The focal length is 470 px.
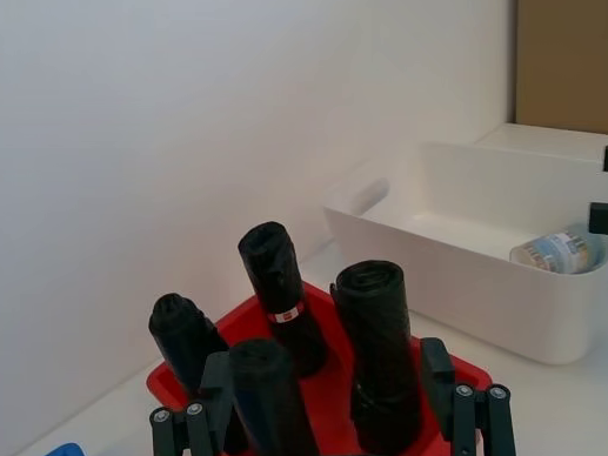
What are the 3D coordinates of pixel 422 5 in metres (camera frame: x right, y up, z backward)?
(0.175, 0.328, -0.665)

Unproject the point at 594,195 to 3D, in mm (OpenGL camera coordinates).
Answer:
(309, 34, -486)

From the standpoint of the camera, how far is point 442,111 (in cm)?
76.6

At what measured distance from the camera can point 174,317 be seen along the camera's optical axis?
1.097 feet

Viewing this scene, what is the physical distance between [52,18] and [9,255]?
20.8 centimetres

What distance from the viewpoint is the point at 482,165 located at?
561 millimetres

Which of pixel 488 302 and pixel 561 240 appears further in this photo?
pixel 561 240

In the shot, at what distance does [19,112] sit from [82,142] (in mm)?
56

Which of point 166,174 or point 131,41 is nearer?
point 131,41

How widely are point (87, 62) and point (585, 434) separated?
20.35 inches

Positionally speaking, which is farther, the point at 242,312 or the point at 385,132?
the point at 385,132

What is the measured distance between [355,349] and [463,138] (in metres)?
0.605

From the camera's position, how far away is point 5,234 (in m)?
0.401

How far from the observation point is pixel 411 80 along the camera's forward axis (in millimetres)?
693

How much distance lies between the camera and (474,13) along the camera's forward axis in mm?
751

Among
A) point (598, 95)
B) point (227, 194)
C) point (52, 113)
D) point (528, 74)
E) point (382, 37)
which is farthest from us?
point (528, 74)

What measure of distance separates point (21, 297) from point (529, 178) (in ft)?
1.775

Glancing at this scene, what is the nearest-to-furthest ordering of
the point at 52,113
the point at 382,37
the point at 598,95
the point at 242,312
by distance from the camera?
1. the point at 52,113
2. the point at 242,312
3. the point at 382,37
4. the point at 598,95

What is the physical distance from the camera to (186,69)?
0.465 m

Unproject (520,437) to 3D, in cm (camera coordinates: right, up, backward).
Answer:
(17.3, -16.7, -37.3)

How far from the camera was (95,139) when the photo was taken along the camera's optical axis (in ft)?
1.402

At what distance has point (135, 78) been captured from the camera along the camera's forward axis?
43.5 cm

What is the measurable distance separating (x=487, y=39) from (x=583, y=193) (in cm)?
42.3
